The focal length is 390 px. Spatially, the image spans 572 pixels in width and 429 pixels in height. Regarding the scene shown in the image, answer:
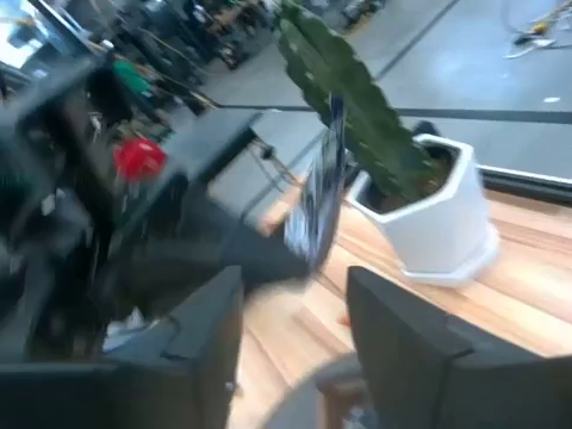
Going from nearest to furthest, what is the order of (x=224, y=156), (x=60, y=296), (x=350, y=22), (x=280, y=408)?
(x=60, y=296) < (x=280, y=408) < (x=224, y=156) < (x=350, y=22)

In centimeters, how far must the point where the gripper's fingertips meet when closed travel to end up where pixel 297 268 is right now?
5.3

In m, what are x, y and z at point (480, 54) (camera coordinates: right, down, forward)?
(1.211, -1.001, 2.477)

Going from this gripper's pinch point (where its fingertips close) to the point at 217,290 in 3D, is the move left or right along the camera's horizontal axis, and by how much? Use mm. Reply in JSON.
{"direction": "left", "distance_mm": 19}

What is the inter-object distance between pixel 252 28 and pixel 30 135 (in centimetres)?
634.9

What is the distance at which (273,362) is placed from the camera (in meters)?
0.570

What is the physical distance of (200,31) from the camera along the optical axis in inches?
216.94

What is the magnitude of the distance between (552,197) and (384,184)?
0.663ft

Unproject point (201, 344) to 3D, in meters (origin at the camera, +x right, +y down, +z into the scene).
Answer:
(-0.014, 0.021, 0.061)

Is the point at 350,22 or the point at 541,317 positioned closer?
the point at 541,317

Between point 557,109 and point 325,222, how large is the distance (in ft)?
6.833

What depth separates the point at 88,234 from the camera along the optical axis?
0.173m

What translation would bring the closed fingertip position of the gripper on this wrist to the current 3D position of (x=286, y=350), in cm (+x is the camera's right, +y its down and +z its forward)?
(-0.4, 18.3, 46.1)

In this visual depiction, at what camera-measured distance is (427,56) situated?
9.535 ft

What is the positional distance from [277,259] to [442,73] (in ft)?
9.276

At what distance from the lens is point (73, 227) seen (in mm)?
177

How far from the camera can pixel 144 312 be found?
188 mm

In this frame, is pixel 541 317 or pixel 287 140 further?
pixel 287 140

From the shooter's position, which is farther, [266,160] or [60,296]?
[266,160]

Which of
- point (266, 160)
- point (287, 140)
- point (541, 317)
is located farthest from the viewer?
point (287, 140)

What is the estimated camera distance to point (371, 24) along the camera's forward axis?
4.177 metres

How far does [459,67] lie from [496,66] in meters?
0.271

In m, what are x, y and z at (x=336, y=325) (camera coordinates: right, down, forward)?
(0.070, 0.157, 0.549)

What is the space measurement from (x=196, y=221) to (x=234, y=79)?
6.033 meters

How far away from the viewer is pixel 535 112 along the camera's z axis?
1.849 meters

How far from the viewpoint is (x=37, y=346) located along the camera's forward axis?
15.0cm

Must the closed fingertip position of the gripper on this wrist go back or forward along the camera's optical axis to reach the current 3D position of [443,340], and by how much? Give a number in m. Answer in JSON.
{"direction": "back", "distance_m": 0.043}
